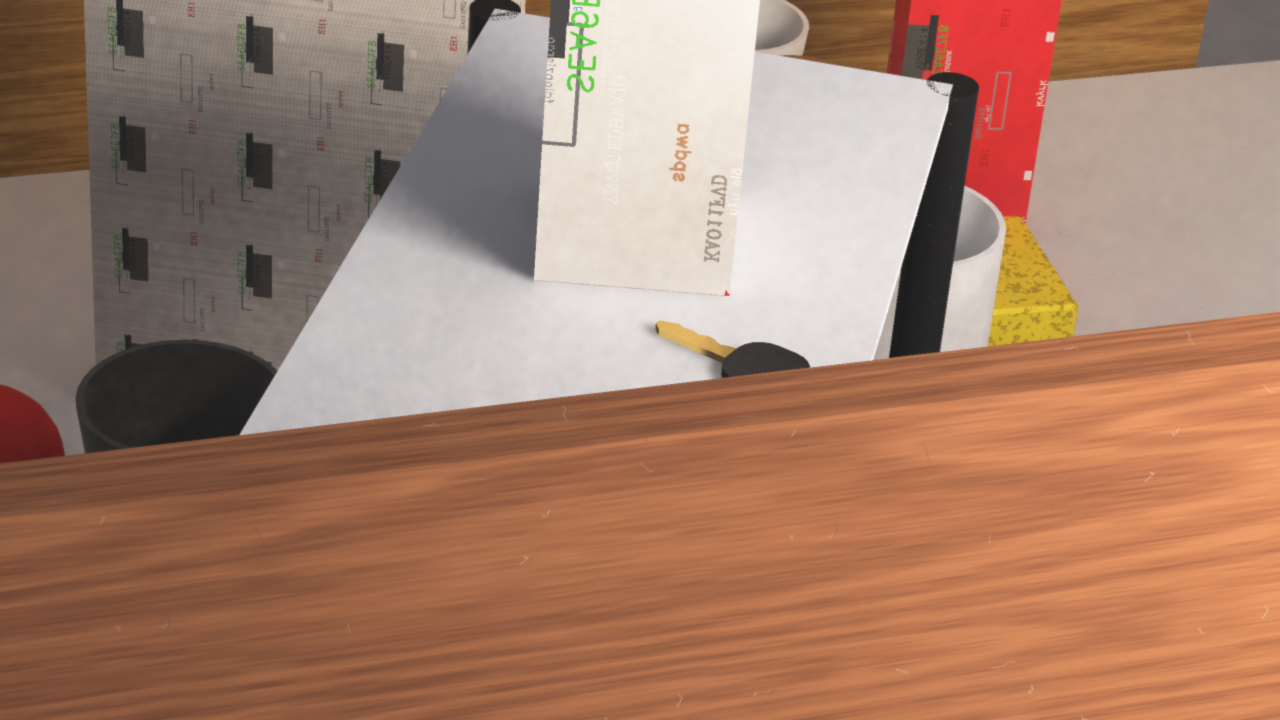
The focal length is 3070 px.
In the actual world, the spot at (1014, 37) is how far from the key at pixel (732, 356)? Answer in a sentence.
=> I get 0.66 m.
In the actual world, the spot at (953, 280) is how far from the spot at (80, 174)? Answer in a sentence.
=> I get 0.51 m.
In the actual world, the spot at (1020, 69) is how far from the spot at (51, 330)? Answer in a sentence.
=> I get 0.52 m.
In the actual world, the spot at (664, 91) is how far from the spot at (10, 213)? Answer in a sentence.
=> I get 0.73 m.
What distance separates the key at pixel (732, 356) from the camera? Tell me briefly.
=> Roughly 0.98 m.
Depth to the spot at (80, 174), please. Answer in a sentence.
=> It's 1.66 m away.
Of the spot at (953, 280) and the spot at (664, 91), which is a longer way from the camera? Answer in a sentence.
=> My answer is the spot at (953, 280).
Estimate how far from the lens the spot at (1020, 69) is. Tell me briefly.
=> 1.61 m, roughly.
